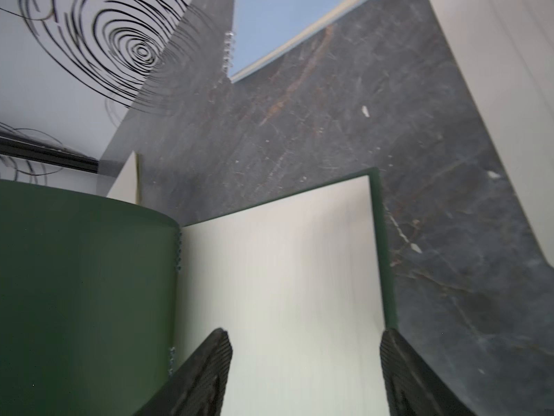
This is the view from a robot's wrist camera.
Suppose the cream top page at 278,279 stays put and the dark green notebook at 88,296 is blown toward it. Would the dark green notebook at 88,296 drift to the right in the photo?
yes

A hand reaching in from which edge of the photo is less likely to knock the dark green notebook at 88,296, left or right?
right

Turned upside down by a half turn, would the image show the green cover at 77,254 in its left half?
no

